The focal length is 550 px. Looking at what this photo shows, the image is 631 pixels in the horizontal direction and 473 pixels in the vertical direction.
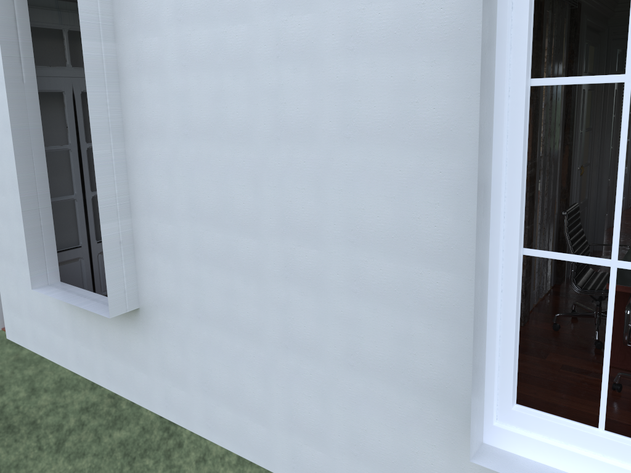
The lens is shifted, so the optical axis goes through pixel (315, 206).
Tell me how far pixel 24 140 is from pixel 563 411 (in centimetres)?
389

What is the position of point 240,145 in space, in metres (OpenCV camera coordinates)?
(-0.37, -0.30, 2.65)

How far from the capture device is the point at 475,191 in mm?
1975

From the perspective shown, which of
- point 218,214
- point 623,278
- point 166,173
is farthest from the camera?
point 623,278

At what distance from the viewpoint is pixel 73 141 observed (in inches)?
184

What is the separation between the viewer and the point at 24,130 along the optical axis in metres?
3.67

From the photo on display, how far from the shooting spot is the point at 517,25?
168cm

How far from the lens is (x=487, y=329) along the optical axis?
189 centimetres

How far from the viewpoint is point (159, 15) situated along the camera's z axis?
285cm

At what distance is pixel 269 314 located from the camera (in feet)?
8.91

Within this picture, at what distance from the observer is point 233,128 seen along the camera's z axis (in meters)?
2.65

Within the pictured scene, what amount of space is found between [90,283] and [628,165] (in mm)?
8468

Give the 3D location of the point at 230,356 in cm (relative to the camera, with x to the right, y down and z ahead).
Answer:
(-46, 82, 295)

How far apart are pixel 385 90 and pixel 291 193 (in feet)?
2.18

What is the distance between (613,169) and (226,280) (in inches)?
272

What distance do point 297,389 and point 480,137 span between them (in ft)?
5.30

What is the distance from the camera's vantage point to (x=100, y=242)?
4.95 m

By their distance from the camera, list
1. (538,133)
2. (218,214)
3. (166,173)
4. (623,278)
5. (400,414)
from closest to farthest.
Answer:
(400,414) → (218,214) → (166,173) → (623,278) → (538,133)

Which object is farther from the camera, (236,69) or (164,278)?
(164,278)

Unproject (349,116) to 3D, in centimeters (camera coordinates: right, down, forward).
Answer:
(14, -37, 224)

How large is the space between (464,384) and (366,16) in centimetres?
148

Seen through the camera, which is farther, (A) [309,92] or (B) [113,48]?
(B) [113,48]
